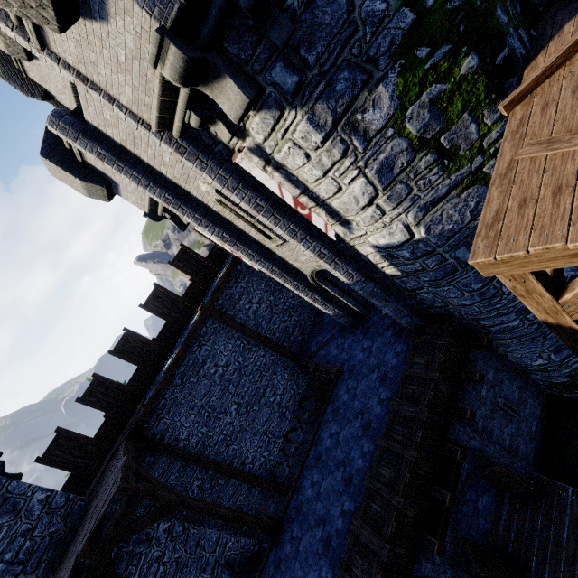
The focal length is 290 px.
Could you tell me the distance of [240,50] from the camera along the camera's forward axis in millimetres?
4371

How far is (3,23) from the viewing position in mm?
4859

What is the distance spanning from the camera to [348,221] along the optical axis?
6.48 metres

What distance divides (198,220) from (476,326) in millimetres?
8693

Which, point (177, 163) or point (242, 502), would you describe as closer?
point (177, 163)

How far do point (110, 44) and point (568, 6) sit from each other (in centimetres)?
722

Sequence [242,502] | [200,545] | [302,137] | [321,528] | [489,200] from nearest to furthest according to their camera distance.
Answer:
[489,200] < [302,137] < [321,528] < [200,545] < [242,502]

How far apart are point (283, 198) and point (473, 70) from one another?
3.80 metres

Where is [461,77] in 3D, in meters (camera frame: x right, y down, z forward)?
(2.75, -3.39, 4.62)

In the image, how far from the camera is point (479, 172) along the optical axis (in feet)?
17.8

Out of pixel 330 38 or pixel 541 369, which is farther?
pixel 541 369

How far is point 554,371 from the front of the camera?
865 centimetres

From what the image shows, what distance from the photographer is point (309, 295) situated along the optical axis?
10.5 m

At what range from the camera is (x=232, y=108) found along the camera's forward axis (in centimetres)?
453

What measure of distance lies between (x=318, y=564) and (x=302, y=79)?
1069cm

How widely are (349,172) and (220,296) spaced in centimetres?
826

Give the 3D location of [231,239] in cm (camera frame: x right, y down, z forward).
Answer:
(-184, -158, 925)

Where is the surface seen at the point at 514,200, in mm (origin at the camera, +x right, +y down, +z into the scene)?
(2680, -1047, 3438)

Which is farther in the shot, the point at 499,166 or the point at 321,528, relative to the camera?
the point at 321,528

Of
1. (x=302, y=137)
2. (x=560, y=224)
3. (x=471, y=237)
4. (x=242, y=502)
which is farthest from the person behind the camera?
(x=242, y=502)

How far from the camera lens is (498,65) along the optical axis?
4.64 metres

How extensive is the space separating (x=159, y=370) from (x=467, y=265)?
11331 millimetres

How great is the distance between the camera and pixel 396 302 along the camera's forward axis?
818 cm
